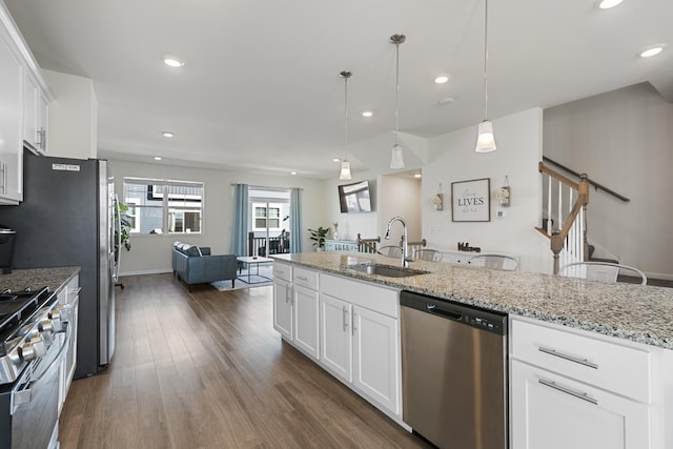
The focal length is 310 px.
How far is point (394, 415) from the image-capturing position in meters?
1.90

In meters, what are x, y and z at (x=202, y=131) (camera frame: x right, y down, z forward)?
(-2.14, -1.48, 4.93)

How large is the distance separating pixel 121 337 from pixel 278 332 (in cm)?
171

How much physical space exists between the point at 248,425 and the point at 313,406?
1.44 feet

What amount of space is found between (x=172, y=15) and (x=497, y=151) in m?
4.16

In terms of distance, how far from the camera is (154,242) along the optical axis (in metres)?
7.56

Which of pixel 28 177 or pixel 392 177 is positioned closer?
pixel 28 177

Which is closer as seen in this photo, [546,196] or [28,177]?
[28,177]

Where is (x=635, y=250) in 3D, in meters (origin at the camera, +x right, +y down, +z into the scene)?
(4.17, 0.37, 4.30)

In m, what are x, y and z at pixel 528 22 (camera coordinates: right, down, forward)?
(1.41, -1.48, 2.26)

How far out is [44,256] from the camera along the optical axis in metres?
2.34

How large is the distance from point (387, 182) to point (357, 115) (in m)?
2.59

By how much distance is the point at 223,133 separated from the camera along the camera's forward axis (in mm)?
4996

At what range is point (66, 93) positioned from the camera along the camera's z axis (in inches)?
117

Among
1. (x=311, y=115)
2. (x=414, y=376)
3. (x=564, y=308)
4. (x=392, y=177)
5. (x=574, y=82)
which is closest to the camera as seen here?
(x=564, y=308)

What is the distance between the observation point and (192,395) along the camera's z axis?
7.42 ft

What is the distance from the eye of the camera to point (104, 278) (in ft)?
8.46

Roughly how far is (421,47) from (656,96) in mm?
3879

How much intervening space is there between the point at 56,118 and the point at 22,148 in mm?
953

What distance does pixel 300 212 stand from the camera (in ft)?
31.5

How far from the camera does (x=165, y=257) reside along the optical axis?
768 centimetres

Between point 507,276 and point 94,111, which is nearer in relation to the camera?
point 507,276

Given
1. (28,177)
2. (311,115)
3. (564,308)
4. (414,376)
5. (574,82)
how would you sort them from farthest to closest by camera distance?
(311,115) > (574,82) > (28,177) > (414,376) > (564,308)
